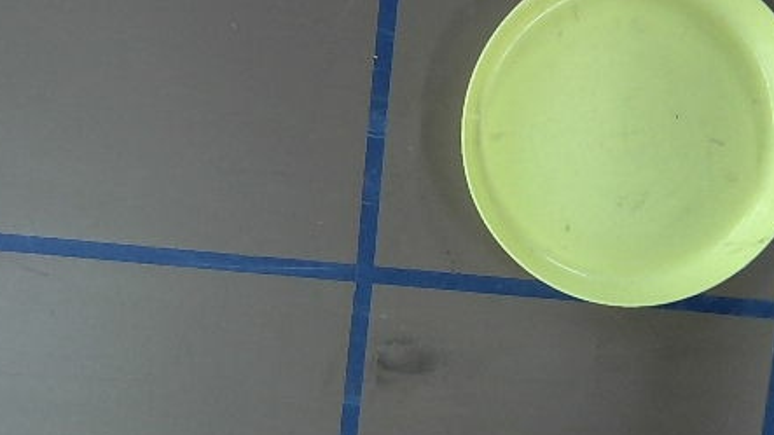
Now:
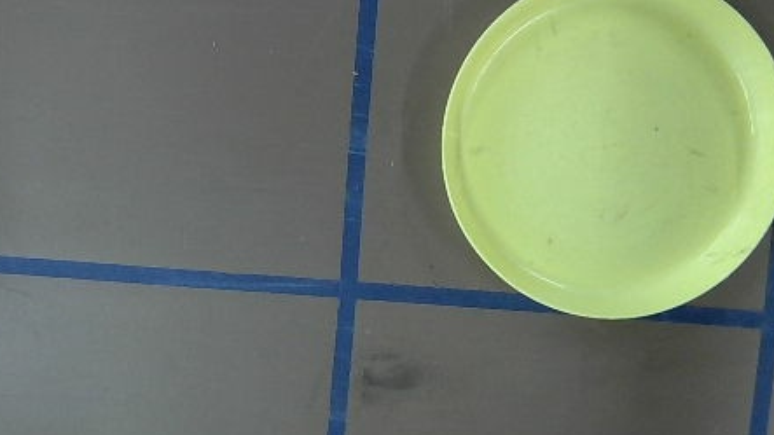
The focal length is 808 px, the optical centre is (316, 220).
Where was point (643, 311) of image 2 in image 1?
[660, 300]
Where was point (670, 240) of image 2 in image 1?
[688, 228]
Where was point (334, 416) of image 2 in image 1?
[348, 400]
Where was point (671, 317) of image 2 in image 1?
[688, 305]
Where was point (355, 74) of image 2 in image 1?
[375, 57]
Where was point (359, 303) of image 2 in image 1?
[375, 287]
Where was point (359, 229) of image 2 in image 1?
[376, 213]
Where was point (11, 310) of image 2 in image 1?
[27, 288]
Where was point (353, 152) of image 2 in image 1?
[372, 136]
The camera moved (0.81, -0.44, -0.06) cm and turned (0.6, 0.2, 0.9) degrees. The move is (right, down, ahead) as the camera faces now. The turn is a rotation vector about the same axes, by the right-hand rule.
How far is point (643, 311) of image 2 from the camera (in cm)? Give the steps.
Same point in image 1: (660, 300)
Lens distortion: small
With the camera's turn undone = (660, 300) rotated by (-0.6, -0.2, -0.9) degrees = (658, 303)
Shift in x = 658 - 643 = 15 px
Pixels from centre = 658 - 316 = 342 px
Depth = (focal length * move right - pixels from centre * move ahead) / shift = (808 * 0.81 - 342 * (-0.06)) / 15 = (654.48 - (-20.52)) / 15 = 675 / 15 = 45.0 cm
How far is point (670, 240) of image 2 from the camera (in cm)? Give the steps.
Same point in image 1: (688, 228)
Lens distortion: small
With the camera's turn undone = (688, 228) rotated by (-0.6, -0.2, -0.9) degrees = (685, 231)
Shift in x = 685 - 670 = 15 px
Pixels from centre = 685 - 316 = 369 px
Depth = (focal length * move right - pixels from centre * move ahead) / shift = (808 * 0.81 - 369 * (-0.06)) / 15 = (654.48 - (-22.14)) / 15 = 676.62 / 15 = 45.1 cm
